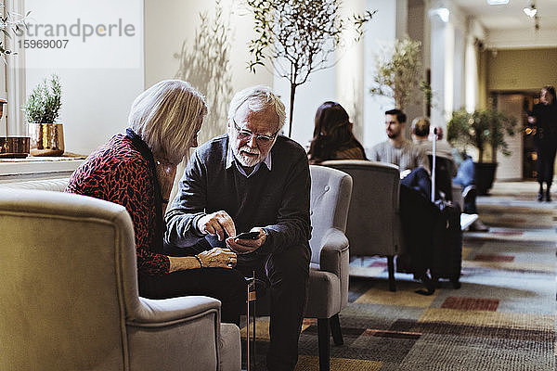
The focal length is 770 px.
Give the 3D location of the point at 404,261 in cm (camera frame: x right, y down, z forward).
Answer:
(87, 52, 529)

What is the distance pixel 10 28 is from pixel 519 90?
16.5 m

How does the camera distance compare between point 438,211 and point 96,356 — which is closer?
point 96,356

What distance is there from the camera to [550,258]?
6.66 meters

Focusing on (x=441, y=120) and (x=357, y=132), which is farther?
(x=441, y=120)

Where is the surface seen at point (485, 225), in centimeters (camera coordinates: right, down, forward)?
(240, 47, 895)

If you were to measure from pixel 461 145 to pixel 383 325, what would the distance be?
8.85 metres

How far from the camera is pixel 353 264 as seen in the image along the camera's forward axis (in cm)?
623

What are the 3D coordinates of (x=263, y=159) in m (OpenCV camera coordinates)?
(-0.06, -0.10, 3.04)

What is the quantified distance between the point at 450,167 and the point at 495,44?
11.0 meters

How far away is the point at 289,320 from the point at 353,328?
127 centimetres

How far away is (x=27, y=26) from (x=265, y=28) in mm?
1721

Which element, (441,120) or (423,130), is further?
(441,120)

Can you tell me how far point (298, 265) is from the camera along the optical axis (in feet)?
9.83

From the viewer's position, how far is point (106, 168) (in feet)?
7.31

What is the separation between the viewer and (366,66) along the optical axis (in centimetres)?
910

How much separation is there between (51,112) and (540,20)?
14014 mm

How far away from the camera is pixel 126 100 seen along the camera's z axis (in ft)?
12.4

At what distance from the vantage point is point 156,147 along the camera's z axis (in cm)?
247

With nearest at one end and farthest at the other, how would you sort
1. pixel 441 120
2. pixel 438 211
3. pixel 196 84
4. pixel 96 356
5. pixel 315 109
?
pixel 96 356 < pixel 196 84 < pixel 438 211 < pixel 315 109 < pixel 441 120

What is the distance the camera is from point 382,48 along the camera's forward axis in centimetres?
883

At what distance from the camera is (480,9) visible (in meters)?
14.4

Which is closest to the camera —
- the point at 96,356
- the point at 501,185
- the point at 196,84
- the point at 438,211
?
the point at 96,356
